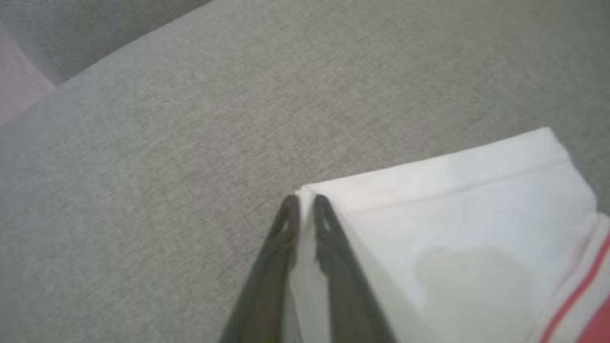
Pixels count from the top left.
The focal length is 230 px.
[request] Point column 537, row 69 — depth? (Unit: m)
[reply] About 0.119 metres.
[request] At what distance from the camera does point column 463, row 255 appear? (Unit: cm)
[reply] About 9.4 centimetres.
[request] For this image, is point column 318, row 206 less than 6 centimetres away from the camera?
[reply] No.
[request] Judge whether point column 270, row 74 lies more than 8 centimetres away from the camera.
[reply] Yes.
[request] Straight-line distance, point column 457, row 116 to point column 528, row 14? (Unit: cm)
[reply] About 9.3 centimetres.
